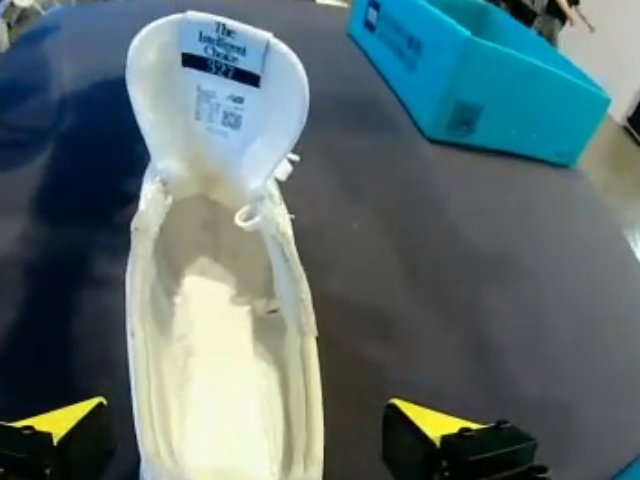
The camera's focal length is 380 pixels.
[INFO] the shoe @ x=226, y=366 camera depth (centimetres): 20.1
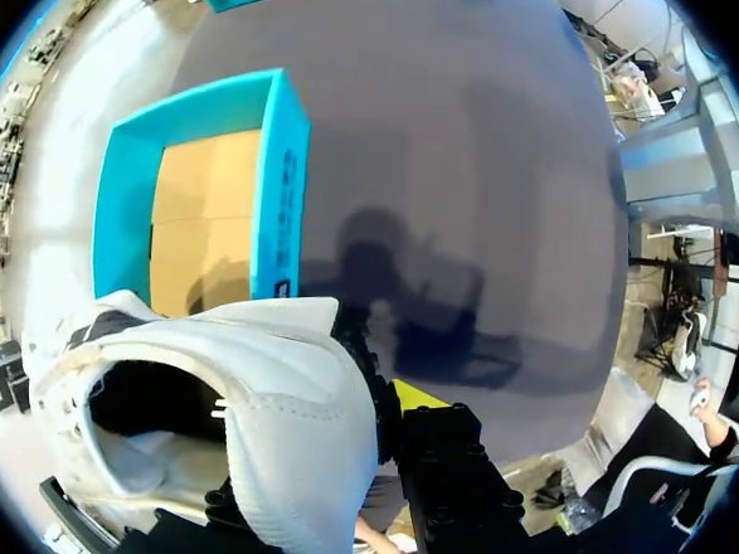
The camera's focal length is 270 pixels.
[INFO] the surface at x=155, y=168 camera depth (centimetres): 32.9
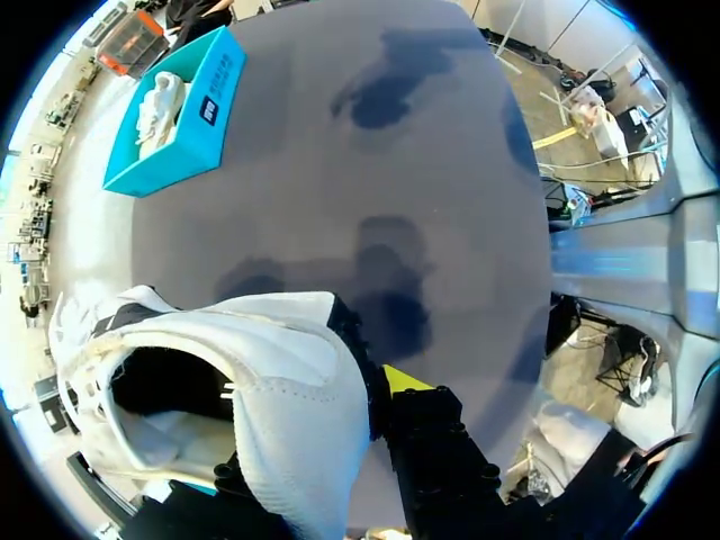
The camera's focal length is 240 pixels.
[INFO] the surface at x=432, y=107 camera depth (centimetres): 35.4
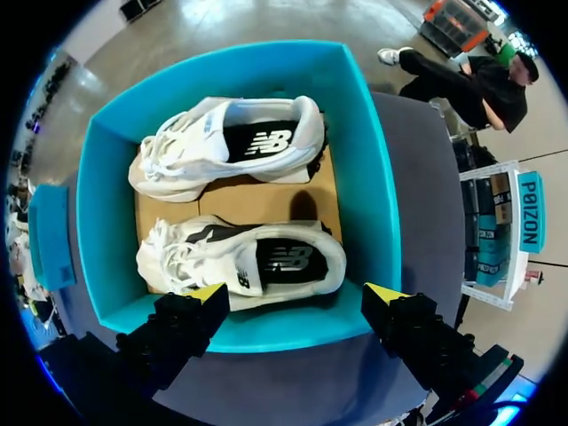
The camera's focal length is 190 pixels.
[INFO] the surface at x=167, y=100 camera depth (centimetres): 16.8
